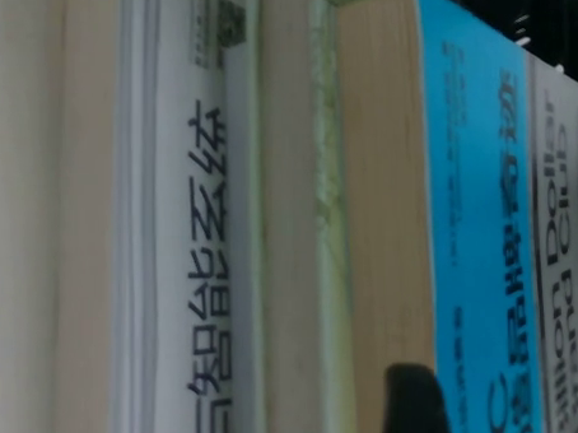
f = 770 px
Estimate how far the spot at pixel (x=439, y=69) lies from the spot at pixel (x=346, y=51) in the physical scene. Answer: 2.6 centimetres
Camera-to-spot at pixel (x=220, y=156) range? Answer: 22.2 centimetres
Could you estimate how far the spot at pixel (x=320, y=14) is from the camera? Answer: 20.7 centimetres
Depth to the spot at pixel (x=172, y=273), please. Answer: 20.4 centimetres
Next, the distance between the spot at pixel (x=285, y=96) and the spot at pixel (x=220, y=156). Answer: 2.7 centimetres
